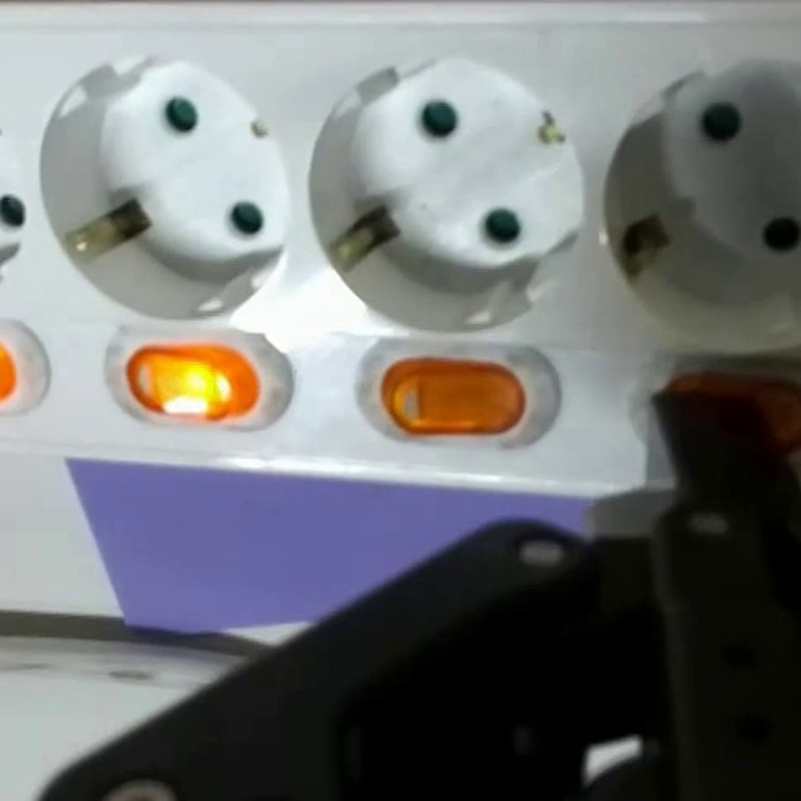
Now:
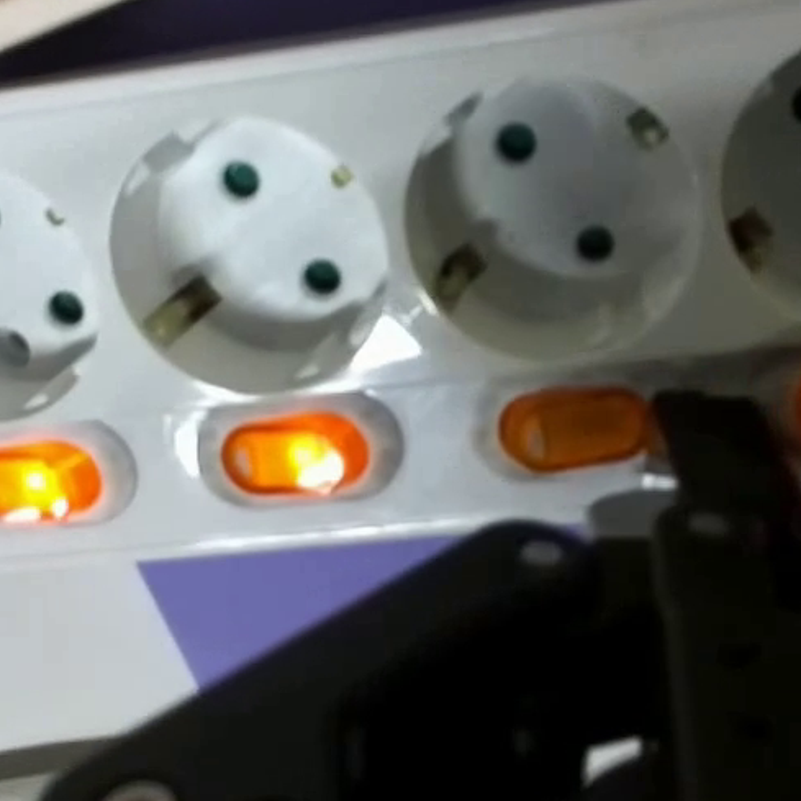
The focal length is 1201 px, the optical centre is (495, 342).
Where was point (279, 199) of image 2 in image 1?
[213, 139]
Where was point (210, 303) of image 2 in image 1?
[140, 227]
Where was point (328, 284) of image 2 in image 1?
[252, 226]
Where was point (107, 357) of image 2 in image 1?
[28, 263]
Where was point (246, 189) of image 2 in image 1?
[186, 125]
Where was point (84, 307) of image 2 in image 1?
[25, 212]
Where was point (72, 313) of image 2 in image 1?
[16, 217]
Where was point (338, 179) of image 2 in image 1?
[258, 129]
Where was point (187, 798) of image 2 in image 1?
on the gripper
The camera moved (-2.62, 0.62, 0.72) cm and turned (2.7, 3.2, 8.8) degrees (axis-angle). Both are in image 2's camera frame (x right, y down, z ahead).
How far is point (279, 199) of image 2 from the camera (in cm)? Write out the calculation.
Same point in image 1: (213, 139)
Lens distortion: small
With the camera's turn undone = (213, 139) rotated by (-2.7, -3.2, -8.8) degrees = (120, 245)
Shift in x = 120 − 279 = -159 px
Pixels from centre = 120 − 495 = -375 px
Depth = (focal length × move right − pixels from centre × move ahead) ÷ shift = (1201 × (-2.62) − (-375) × 0.72) ÷ (-159) = (-3146.62 − (-270)) ÷ (-159) = -2876.62 ÷ (-159) = 18.1 cm
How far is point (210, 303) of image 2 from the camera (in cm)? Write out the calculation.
Same point in image 1: (140, 227)
Lens distortion: small
With the camera's turn undone = (140, 227) rotated by (-2.7, -3.2, -8.8) degrees = (58, 344)
Shift in x = 58 − 210 = -152 px
Pixels from centre = 58 − 495 = -437 px
Depth = (focal length × move right − pixels from centre × move ahead) ÷ shift = (1201 × (-2.62) − (-437) × 0.72) ÷ (-152) = (-3146.62 − (-314.64)) ÷ (-152) = -2831.98 ÷ (-152) = 18.6 cm
